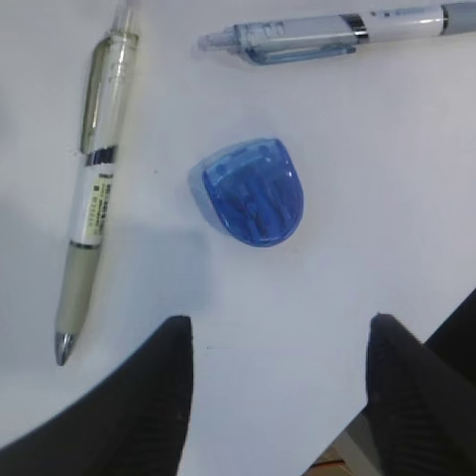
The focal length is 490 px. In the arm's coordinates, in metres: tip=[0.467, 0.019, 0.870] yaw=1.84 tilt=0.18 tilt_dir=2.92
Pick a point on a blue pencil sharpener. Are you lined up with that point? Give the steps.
Blue pencil sharpener: at (253, 193)
Going straight down, the gripper lands at: (259, 248)
Gap right in the picture ≈ -0.003 m
Gap up in the picture ≈ 0.027 m
Picture right, in the arm's axes = (cos(yaw), sin(yaw)) = (cos(1.84), sin(1.84)) = (-0.266, 0.964)
Picture up, in the arm's axes = (-sin(yaw), cos(yaw)) = (-0.964, -0.266)
Move = gap right * picture right + gap up * picture up = -0.003 * (-0.266, 0.964) + 0.027 * (-0.964, -0.266) = (-0.025, -0.010) m
Target = tip + move = (0.467, 0.019) + (-0.025, -0.010) = (0.442, 0.009) m
Distance to move = sqrt((-0.025)^2 + (-0.010)^2) = 0.027 m
Lined up (within 0.02 m)? 0.027 >= 0.02, so no
